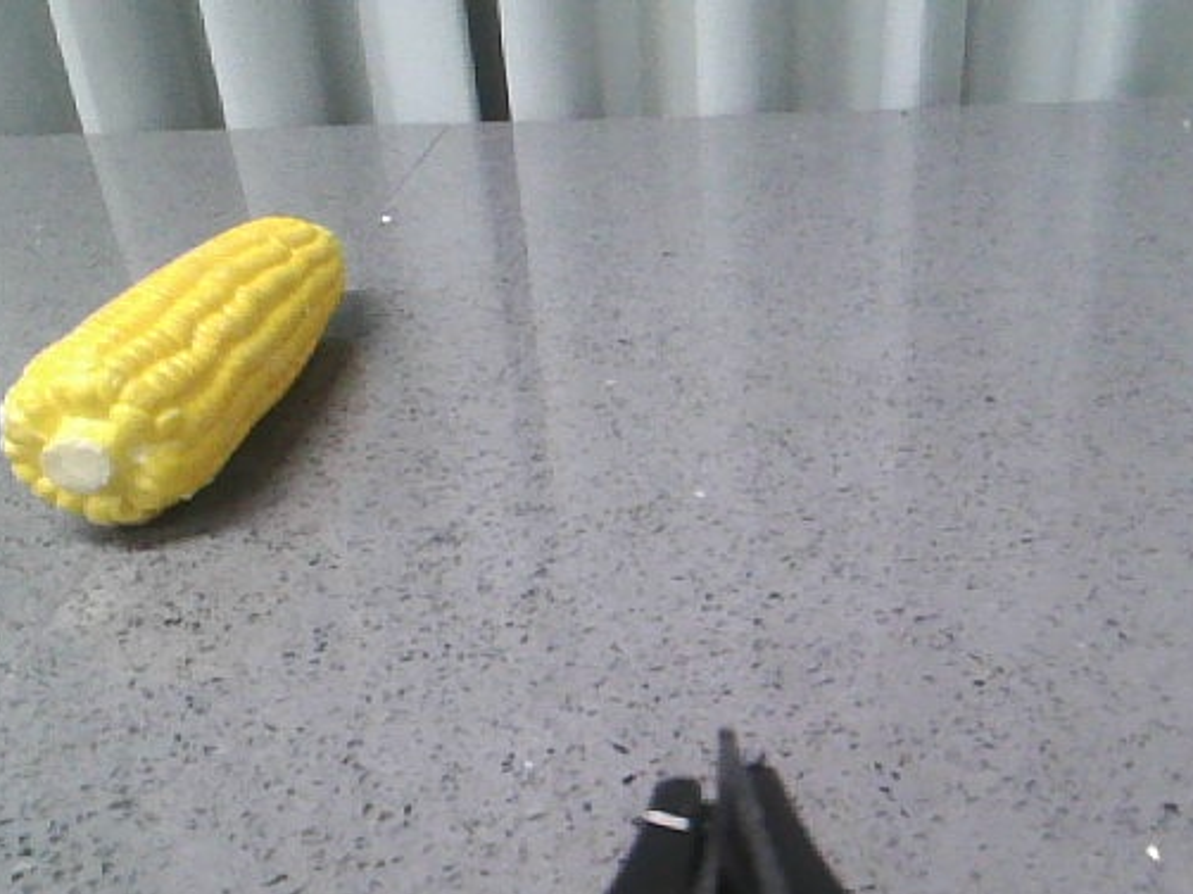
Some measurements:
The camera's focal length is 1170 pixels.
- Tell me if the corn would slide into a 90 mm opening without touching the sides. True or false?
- true
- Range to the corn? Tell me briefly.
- Maybe 288 mm.
